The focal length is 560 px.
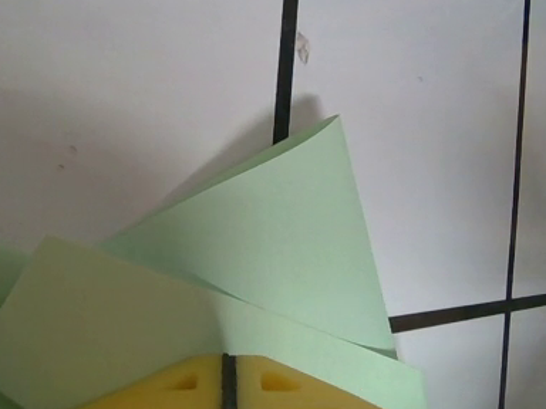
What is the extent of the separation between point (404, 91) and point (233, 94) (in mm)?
51

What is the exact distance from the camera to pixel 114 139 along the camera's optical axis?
0.264 ft

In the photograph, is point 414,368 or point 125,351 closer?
point 125,351

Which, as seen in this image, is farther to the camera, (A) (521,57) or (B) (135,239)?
(A) (521,57)

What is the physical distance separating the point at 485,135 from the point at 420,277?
0.047m

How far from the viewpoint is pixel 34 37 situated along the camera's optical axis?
0.233ft

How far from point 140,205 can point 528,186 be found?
0.449 ft

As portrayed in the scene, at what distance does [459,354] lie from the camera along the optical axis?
0.156m

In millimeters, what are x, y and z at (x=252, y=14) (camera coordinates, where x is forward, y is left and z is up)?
(97, 4, 33)

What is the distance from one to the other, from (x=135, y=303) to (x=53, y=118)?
30 millimetres

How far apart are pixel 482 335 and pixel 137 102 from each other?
0.124m

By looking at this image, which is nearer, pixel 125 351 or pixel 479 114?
pixel 125 351

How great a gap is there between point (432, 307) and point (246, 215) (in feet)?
0.227

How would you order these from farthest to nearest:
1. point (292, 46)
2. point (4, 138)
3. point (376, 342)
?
point (376, 342)
point (292, 46)
point (4, 138)

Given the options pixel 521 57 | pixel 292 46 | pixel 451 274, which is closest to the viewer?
pixel 292 46

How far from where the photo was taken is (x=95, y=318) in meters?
0.079

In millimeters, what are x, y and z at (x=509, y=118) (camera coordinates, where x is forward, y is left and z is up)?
(169, -68, 25)

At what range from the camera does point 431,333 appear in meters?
0.145

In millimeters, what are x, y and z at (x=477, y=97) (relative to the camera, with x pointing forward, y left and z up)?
(155, -54, 29)

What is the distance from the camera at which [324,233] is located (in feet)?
0.366

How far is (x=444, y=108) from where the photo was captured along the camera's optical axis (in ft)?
0.470

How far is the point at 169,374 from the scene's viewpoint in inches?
3.25

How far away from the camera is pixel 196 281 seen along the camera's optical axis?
0.091 m
